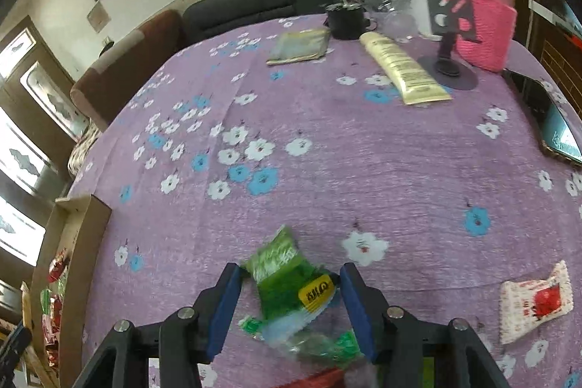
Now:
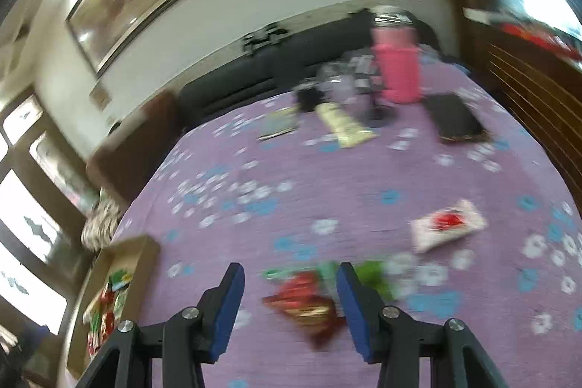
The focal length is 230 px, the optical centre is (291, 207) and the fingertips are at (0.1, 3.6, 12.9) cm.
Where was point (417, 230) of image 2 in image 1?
[513, 306]
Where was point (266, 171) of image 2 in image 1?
[268, 113]
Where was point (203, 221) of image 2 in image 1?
[165, 182]
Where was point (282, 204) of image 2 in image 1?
[290, 182]
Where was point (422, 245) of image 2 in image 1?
[514, 333]
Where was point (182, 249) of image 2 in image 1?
[133, 221]
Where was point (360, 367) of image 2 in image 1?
out of view
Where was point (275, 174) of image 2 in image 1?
[283, 122]
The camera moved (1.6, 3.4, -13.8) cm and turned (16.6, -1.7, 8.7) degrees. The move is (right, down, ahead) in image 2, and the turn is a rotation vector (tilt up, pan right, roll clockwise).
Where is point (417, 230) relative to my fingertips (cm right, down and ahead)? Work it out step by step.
Same point in image 1: (513, 306)
Lens distortion: too large to triangulate
Depth ~ 19.9 cm
Right of the camera ~ 12.2 cm
Down from the camera ~ 2.2 cm
From the fingertips = (right, down, depth) - fingertips = (12.2, 2.2, 19.9) - (0.1, 3.6, 12.9) = (12.1, -1.4, 7.0) cm
Between the fingers? no
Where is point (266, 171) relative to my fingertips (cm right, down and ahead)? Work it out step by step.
Same point in image 1: (268, 113)
Lens distortion: too large to triangulate
Depth ~ 37.4 cm
Right of the camera ~ -4.2 cm
Down from the camera ~ -6.0 cm
From the fingertips = (right, down, depth) - fingertips = (-4.2, -6.0, 37.4) - (0.1, 3.6, 12.9) = (-4.3, -9.6, 24.5) cm
Between the fingers? no
